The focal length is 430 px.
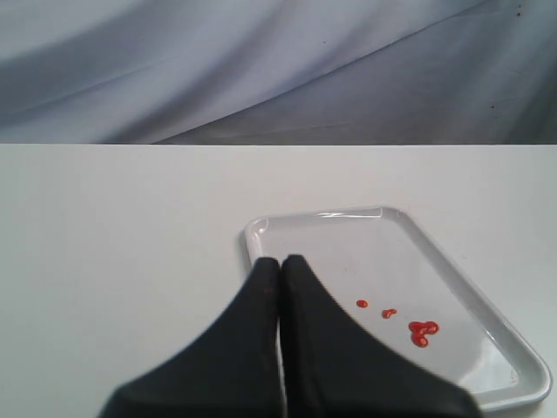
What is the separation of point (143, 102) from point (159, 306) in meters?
0.733

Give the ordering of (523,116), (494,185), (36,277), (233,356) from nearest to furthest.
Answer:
(233,356)
(36,277)
(494,185)
(523,116)

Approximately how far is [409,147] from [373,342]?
0.645 metres

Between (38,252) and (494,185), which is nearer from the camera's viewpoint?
(38,252)

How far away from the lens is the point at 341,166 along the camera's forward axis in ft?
2.028

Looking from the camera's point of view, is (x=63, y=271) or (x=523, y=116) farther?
(x=523, y=116)

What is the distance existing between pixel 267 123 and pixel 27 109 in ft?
1.822

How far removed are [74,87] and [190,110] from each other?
258 millimetres

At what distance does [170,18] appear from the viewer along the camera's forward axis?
919 millimetres

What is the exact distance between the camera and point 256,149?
2.168 ft

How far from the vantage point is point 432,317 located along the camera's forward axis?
1.205ft

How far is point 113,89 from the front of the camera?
0.951 metres

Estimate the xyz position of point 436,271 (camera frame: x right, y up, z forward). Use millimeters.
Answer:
(151, -60, 419)

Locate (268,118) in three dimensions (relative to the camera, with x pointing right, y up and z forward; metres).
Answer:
(-0.026, 0.242, 1.141)

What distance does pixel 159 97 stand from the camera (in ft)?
3.289

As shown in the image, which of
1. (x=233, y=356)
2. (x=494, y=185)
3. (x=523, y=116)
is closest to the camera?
(x=233, y=356)

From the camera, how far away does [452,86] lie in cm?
117.7

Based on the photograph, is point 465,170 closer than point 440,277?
No

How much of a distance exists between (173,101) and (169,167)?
47.9 cm

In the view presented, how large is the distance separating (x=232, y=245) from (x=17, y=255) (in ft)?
0.677

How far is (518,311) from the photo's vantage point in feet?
1.251

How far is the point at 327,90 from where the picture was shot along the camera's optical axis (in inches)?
44.51

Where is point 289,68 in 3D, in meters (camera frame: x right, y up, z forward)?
(0.027, 0.353, 1.078)
